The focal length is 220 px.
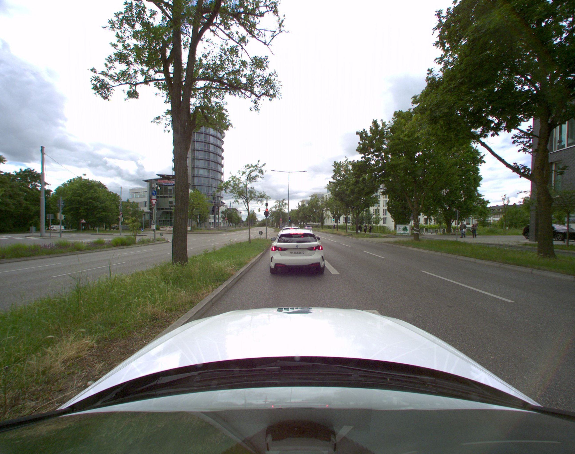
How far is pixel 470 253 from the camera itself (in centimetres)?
990

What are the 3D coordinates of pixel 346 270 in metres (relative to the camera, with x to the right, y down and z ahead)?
(1.88, 1.51, 7.40)

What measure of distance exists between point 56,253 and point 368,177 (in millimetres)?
23468

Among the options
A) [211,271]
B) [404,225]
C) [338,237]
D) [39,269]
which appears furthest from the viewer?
[404,225]

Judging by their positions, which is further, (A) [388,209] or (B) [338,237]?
(A) [388,209]

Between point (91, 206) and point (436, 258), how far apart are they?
62757 mm

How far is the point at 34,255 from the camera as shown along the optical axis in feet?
38.3

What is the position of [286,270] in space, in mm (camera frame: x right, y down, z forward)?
(-158, 1365, 6604)

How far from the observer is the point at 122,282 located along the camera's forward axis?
465cm

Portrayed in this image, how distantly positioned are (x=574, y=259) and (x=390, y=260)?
581 cm

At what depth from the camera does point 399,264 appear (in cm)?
851

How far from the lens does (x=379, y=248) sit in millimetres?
14392

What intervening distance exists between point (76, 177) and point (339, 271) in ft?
229

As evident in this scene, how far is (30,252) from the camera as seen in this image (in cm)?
1149

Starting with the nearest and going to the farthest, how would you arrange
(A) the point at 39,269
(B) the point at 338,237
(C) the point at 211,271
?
(C) the point at 211,271 < (A) the point at 39,269 < (B) the point at 338,237

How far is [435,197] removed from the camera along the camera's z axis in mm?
32318

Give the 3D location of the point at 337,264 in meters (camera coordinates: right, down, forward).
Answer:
(1.86, 1.54, 8.75)

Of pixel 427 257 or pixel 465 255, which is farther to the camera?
pixel 427 257

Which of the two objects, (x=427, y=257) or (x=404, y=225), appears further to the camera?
(x=404, y=225)

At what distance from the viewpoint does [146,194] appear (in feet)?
213

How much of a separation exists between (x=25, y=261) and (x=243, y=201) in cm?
1175

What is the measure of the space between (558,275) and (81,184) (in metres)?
68.9

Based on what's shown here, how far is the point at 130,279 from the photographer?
470cm
